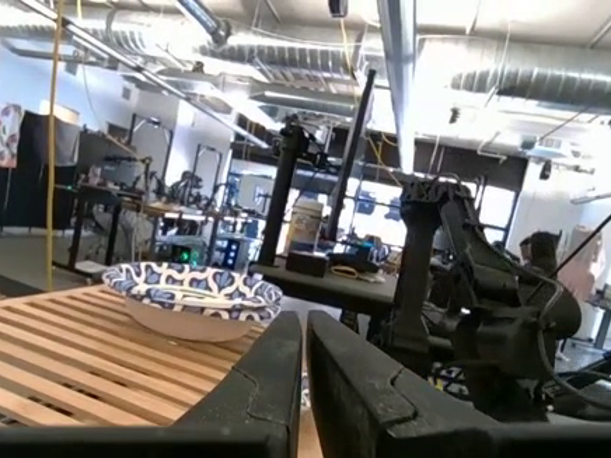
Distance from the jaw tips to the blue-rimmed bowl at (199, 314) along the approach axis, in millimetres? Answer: about 270 mm
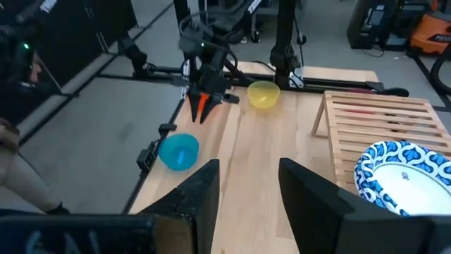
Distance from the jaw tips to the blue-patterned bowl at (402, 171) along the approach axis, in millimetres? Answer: about 262 mm
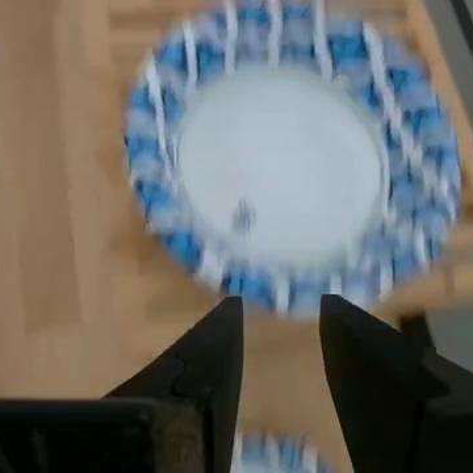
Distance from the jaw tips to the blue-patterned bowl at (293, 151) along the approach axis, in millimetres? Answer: about 140 mm
